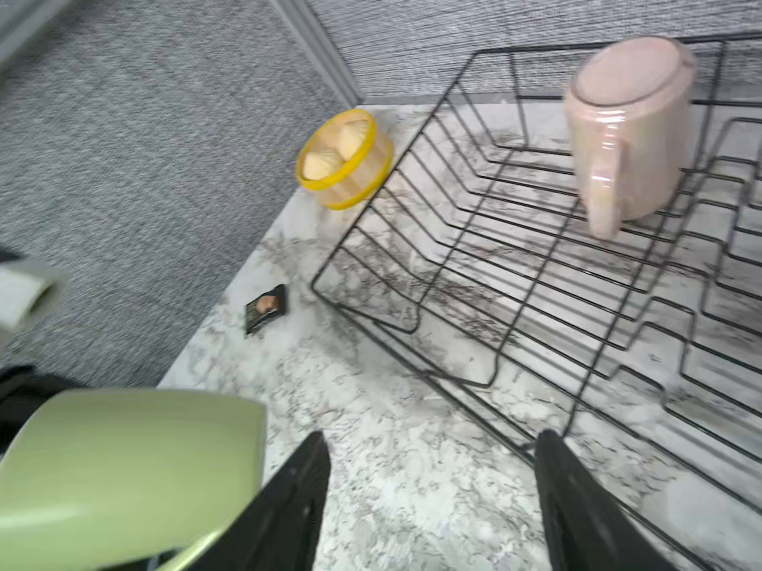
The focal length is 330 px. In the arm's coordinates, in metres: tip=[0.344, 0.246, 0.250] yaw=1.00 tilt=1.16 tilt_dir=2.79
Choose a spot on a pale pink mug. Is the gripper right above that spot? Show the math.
Pale pink mug: at (632, 138)
Spot straight below the gripper: (563, 506)
Error right in the image ≈ 0.114 m
Error up in the image ≈ 0.199 m
Image right, in the arm's axes = (cos(yaw), sin(yaw)) = (cos(1.00), sin(1.00)) = (0.540, 0.841)
Image up, in the arm's axes = (-sin(yaw), cos(yaw)) = (-0.841, 0.540)
Move = error right × image right + error up × image up = 0.114 × (0.540, 0.841) + 0.199 × (-0.841, 0.540) = (-0.106, 0.203) m
New position = tip + move = (0.344, 0.246) + (-0.106, 0.203) = (0.238, 0.449) m
Distance to move = √((-0.106)² + 0.203²) = 0.229 m
Lined up (within 0.02 m)? 0.229 ≥ 0.02, so no
